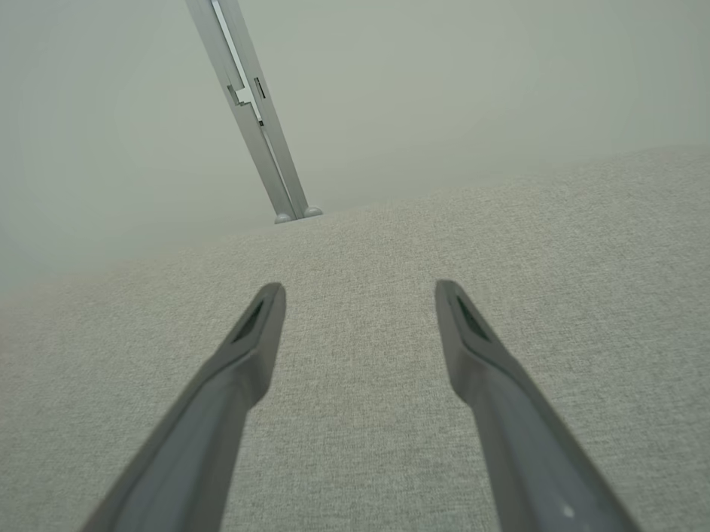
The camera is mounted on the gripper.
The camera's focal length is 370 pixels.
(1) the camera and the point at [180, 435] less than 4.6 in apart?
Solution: yes
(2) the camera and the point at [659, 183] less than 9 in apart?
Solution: no
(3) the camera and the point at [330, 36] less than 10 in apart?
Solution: no
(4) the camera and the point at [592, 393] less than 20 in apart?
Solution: yes
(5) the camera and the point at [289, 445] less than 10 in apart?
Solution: yes
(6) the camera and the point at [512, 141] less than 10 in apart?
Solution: no
